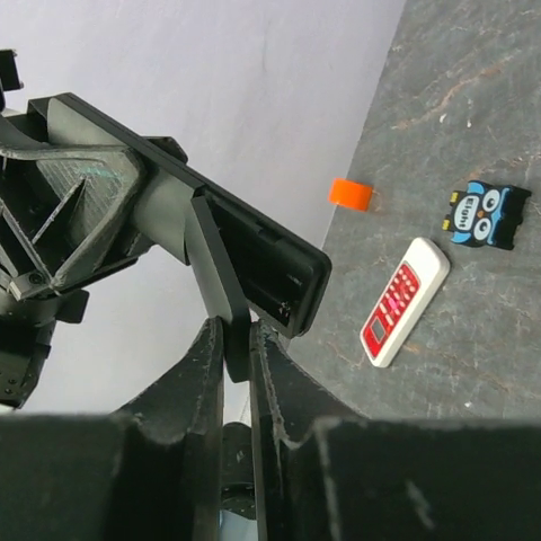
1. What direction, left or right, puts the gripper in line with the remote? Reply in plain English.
Relative to the gripper, the remote is on the right.
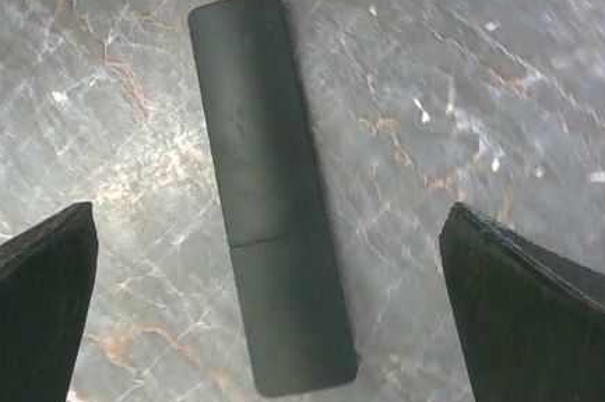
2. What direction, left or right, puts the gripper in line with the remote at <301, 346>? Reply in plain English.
Relative to the gripper, the remote at <301, 346> is on the right.
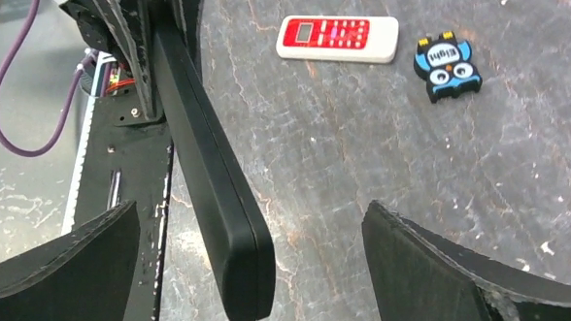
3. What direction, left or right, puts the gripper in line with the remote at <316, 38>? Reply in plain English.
Relative to the gripper, the remote at <316, 38> is on the right.
